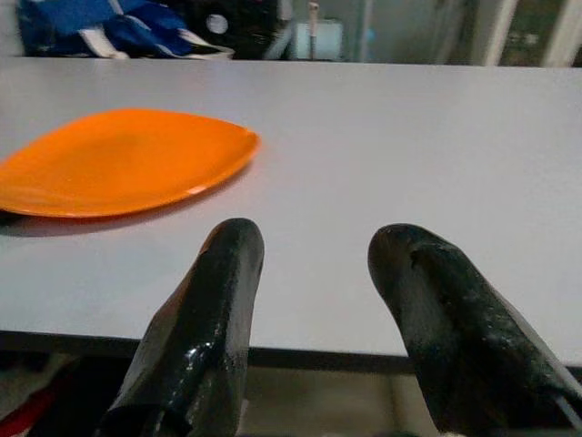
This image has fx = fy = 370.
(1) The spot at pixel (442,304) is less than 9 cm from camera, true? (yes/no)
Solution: yes
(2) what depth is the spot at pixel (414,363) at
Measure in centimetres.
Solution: 7.8 cm
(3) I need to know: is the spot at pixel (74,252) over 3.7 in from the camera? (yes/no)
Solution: yes
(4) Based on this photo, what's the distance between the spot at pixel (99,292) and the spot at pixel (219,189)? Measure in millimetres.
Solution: 121 mm
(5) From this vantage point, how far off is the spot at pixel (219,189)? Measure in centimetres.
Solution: 29.2 cm
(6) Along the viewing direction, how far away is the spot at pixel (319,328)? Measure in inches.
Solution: 6.8 in
